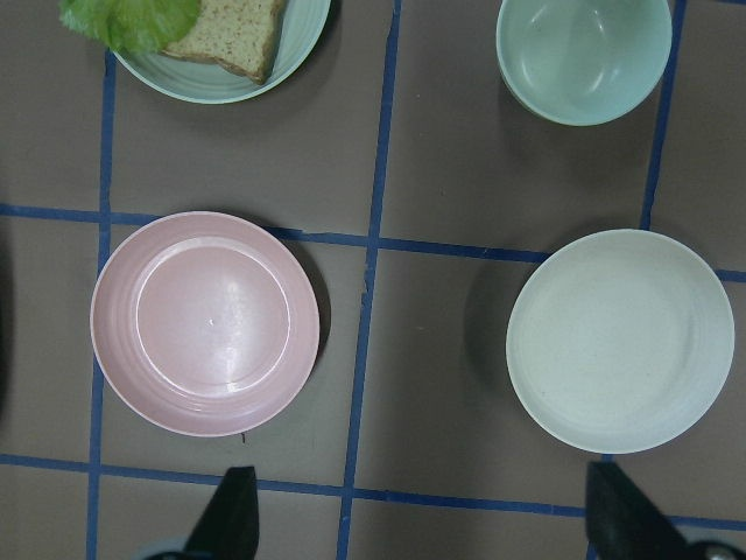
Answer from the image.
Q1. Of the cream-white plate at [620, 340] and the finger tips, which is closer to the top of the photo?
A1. the cream-white plate at [620, 340]

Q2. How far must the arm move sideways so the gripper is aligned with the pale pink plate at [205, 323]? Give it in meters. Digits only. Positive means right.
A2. -0.173

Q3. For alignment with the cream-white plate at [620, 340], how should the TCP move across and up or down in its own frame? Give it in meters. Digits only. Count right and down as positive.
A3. (0.209, 0.033)

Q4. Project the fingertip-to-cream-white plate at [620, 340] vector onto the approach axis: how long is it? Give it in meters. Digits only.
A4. 0.335

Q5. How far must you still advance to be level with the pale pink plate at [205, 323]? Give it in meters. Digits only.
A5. 0.339

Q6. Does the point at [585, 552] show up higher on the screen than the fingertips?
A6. no

